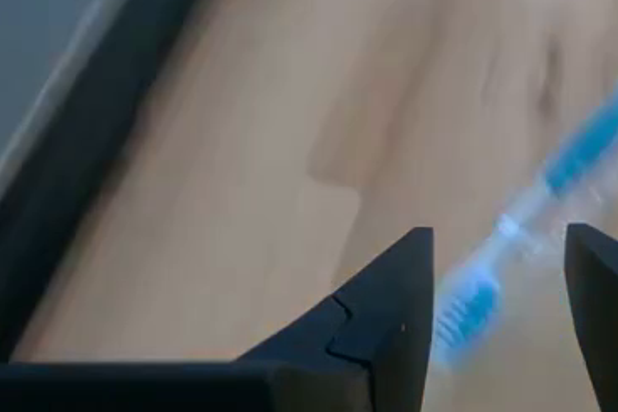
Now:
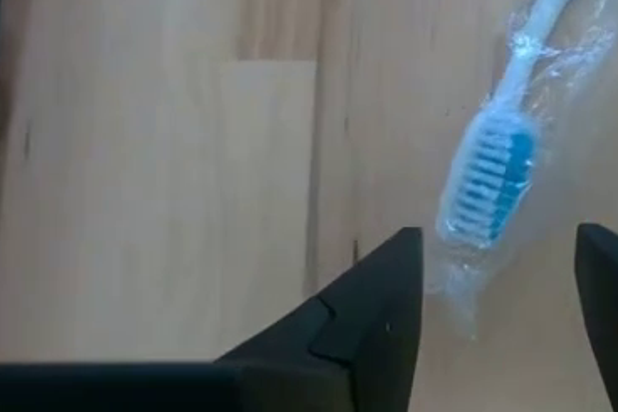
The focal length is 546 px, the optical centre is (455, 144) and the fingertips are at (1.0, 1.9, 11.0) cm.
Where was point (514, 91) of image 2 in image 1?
[494, 256]
